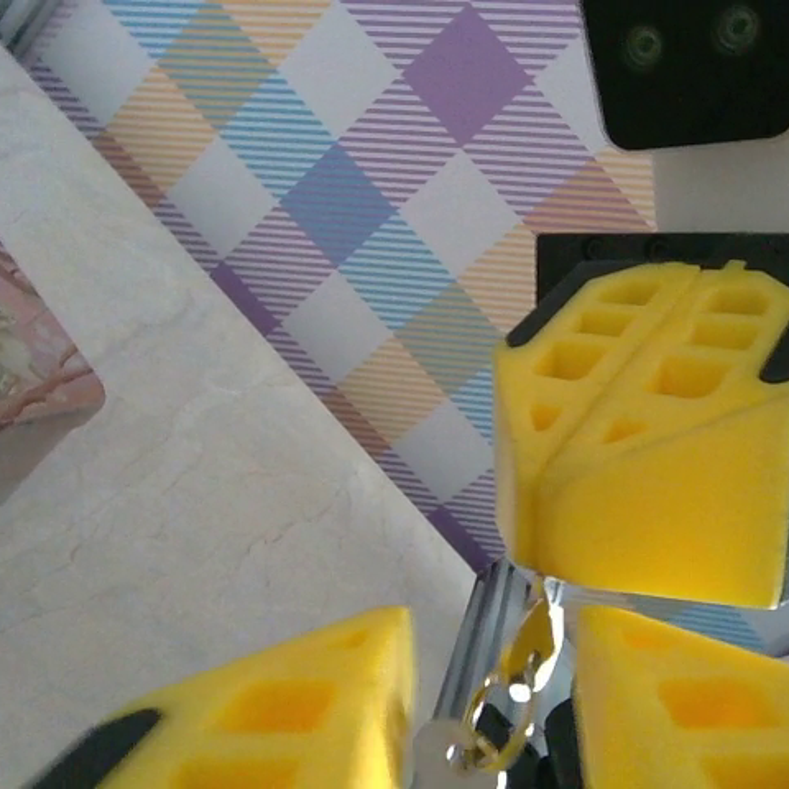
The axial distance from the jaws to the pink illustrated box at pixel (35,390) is seven inches.
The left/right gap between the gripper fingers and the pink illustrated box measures eight inches left.
